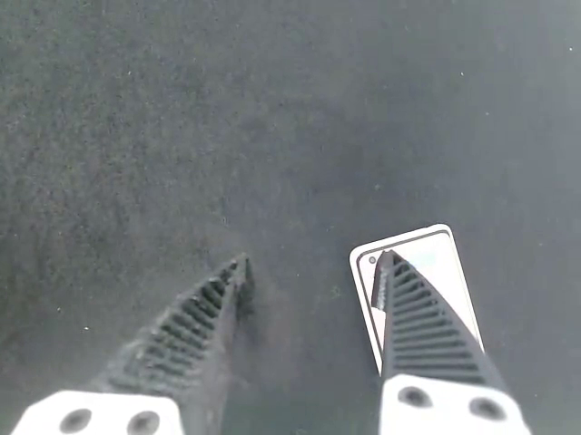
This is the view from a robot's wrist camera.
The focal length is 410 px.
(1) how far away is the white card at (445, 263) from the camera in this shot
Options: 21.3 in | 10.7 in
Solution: 10.7 in
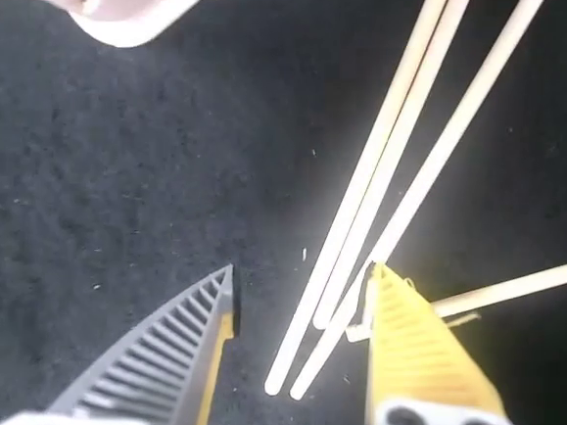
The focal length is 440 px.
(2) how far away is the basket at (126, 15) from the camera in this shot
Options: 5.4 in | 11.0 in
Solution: 5.4 in
